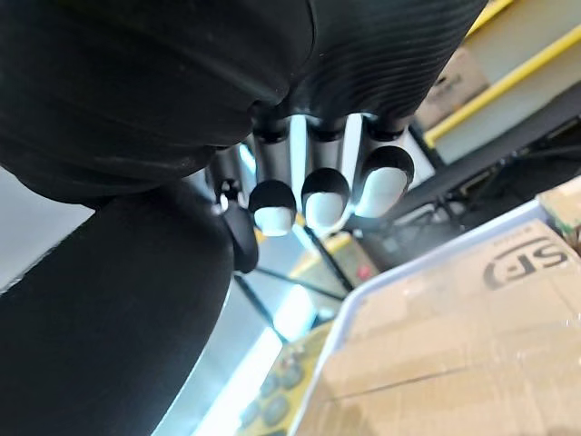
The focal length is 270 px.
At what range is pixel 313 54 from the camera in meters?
0.062

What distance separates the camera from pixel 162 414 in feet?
0.259

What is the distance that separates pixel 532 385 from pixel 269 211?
0.549ft

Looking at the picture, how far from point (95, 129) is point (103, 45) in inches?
0.59

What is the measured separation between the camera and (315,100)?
0.080 m

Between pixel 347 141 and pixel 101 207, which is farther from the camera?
pixel 347 141

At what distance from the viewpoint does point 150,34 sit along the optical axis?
0.041 metres

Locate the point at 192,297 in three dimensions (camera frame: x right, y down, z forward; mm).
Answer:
(-28, 21, 84)

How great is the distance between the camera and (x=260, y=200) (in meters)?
0.112

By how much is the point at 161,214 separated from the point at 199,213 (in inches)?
0.49

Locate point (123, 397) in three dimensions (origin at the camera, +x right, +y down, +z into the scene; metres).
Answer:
(-0.041, 0.043, 0.071)

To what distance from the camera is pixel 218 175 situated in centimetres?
10.9

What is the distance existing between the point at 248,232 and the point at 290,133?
0.059 metres

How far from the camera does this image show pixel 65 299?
0.216ft

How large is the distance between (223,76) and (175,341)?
7.0cm

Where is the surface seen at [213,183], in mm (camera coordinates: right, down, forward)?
(-28, -19, 110)

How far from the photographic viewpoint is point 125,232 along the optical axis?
75 mm

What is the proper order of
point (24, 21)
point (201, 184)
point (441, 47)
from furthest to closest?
point (201, 184), point (441, 47), point (24, 21)

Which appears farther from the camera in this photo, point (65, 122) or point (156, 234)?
point (156, 234)

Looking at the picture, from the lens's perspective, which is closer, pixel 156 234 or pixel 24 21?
pixel 24 21

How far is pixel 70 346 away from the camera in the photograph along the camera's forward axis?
69 millimetres

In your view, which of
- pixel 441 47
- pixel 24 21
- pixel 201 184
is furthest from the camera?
pixel 201 184

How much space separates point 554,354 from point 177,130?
215 mm
